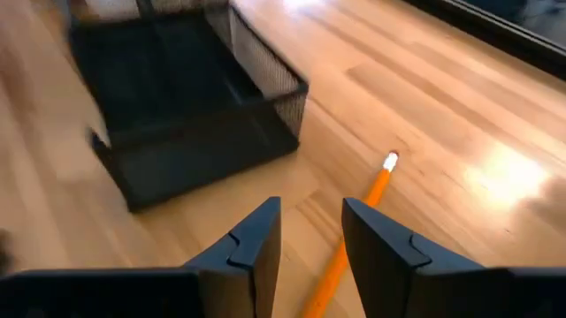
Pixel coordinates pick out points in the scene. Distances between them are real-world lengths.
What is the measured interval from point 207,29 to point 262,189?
0.585ft

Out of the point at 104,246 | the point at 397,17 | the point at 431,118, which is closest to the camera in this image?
the point at 104,246

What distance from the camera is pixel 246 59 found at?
0.243 m

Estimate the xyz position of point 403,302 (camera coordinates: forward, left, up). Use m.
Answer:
(0.063, -0.025, -0.032)

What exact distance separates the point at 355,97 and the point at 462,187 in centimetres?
10.1

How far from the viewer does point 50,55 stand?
22.0 centimetres

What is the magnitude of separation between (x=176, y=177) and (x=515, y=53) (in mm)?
368

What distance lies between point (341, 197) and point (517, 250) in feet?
0.347

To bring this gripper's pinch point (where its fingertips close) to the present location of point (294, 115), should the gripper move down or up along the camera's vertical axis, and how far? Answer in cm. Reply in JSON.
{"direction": "up", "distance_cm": 5.0}

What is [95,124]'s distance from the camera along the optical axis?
0.183m

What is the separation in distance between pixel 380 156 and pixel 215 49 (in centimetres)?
16.6

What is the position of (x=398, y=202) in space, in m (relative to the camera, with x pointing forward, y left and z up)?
(0.175, -0.067, -0.026)

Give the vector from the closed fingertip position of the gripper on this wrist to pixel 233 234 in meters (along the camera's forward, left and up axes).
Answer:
(-0.037, 0.024, 0.000)

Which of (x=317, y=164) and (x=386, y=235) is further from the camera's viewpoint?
(x=317, y=164)

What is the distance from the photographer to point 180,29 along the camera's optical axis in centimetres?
25.8

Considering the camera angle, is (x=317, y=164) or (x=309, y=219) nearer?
(x=309, y=219)

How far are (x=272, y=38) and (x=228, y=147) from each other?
5.50 inches

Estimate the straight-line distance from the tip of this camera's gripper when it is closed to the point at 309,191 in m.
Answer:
0.063

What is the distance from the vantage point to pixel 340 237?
0.157 metres

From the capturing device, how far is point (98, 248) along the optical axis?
0.137 metres

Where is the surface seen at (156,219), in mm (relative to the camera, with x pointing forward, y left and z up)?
(150, 69, -31)

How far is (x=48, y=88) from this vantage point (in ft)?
0.650

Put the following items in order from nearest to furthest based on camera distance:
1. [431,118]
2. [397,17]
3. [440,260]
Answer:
[440,260] < [431,118] < [397,17]

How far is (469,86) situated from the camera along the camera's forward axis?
0.855 ft

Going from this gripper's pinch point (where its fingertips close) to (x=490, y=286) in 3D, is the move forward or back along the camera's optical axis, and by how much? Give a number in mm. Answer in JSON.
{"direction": "back", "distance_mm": 69}

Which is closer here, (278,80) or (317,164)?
(317,164)

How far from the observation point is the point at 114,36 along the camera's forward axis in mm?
239
